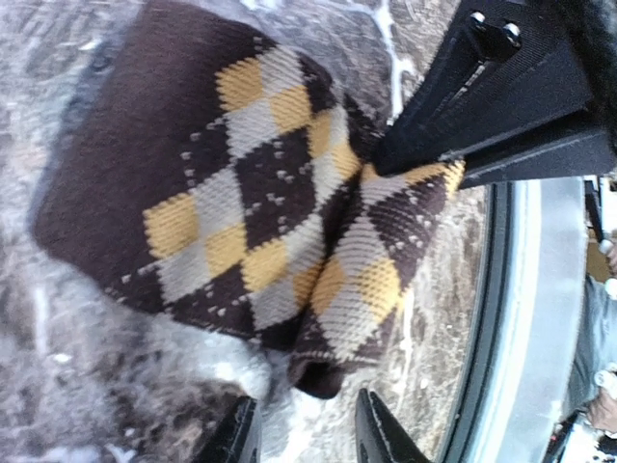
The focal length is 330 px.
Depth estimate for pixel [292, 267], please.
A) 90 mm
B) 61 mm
A
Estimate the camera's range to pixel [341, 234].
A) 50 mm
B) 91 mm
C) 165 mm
B
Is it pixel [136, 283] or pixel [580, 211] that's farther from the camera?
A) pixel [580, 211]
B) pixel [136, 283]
A
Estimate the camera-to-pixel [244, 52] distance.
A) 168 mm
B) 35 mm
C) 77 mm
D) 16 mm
C
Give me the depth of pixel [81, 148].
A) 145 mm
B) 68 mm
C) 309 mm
B
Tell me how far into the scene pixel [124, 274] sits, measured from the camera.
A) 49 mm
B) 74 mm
B
